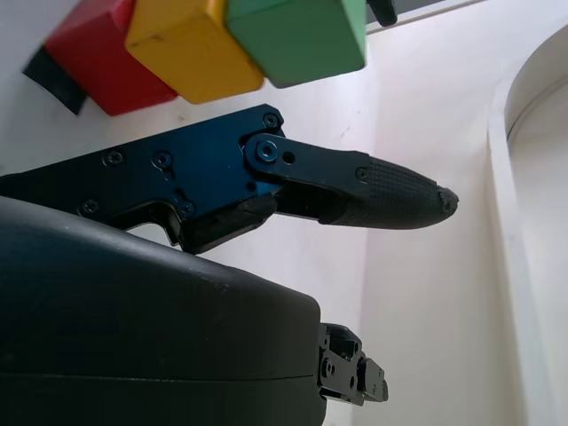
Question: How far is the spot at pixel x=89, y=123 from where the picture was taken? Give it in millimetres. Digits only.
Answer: 186

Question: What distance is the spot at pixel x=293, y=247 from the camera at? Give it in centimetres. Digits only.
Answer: 40.5

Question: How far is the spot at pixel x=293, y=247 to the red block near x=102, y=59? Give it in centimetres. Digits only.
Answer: 28.0

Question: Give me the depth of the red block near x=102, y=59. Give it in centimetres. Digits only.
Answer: 16.6

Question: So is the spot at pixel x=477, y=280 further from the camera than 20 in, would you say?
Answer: yes

